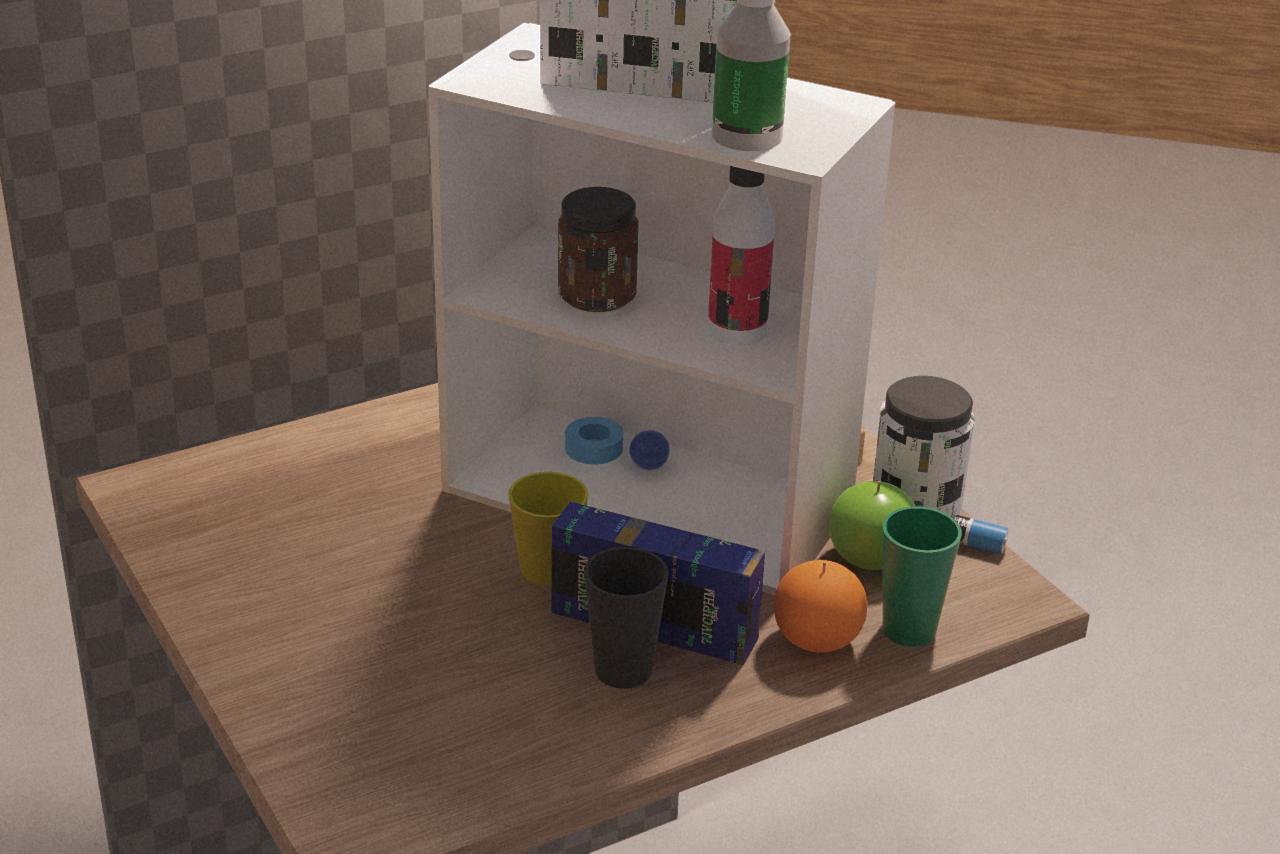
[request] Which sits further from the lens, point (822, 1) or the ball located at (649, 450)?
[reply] Point (822, 1)
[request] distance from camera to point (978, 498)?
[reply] 3.44 meters
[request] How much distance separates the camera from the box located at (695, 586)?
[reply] 1.70 meters
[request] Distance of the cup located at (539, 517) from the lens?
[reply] 1.76 meters
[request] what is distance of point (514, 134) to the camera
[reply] 1.86 meters
